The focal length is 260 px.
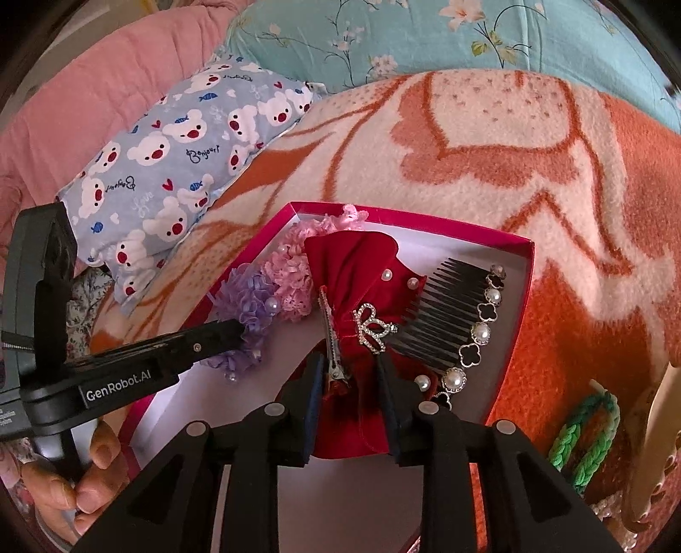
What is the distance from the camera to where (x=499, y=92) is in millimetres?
215

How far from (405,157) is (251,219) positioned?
0.20 m

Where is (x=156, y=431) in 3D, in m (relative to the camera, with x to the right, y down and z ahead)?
(-0.164, 0.121, 0.159)

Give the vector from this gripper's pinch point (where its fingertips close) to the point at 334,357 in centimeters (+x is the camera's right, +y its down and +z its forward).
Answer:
(-0.6, -0.6, -1.1)

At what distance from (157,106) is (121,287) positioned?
0.33 meters

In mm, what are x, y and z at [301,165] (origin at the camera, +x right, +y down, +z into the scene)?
(-63, -179, 337)

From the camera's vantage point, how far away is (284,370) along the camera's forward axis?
0.16 m

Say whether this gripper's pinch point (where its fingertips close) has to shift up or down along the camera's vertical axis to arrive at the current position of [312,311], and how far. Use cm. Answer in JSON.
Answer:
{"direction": "up", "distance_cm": 2.4}

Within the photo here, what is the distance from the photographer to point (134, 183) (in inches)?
10.85

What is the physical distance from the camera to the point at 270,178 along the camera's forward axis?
35.8 centimetres

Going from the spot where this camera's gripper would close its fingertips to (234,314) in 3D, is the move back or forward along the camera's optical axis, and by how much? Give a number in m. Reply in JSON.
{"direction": "forward", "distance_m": 0.039}

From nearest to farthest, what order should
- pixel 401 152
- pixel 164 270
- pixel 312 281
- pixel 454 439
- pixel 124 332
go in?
pixel 454 439 < pixel 312 281 < pixel 401 152 < pixel 124 332 < pixel 164 270

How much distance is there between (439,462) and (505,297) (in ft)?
0.34

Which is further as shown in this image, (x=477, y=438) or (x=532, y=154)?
(x=532, y=154)

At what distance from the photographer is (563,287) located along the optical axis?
13.3cm

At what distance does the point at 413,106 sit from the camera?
0.29 m

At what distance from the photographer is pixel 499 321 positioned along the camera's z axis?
0.386 feet

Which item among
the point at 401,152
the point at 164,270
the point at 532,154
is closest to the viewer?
the point at 532,154

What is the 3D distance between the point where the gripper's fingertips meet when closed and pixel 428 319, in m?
0.05

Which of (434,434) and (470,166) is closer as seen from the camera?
(434,434)

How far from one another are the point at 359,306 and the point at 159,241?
36.5 cm

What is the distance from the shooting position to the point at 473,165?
212 millimetres

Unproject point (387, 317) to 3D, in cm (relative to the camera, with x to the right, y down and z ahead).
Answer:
(2.2, 1.3, 13.7)

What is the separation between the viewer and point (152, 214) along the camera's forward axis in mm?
305

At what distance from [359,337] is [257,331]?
7.5 cm

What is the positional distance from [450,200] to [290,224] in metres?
0.15
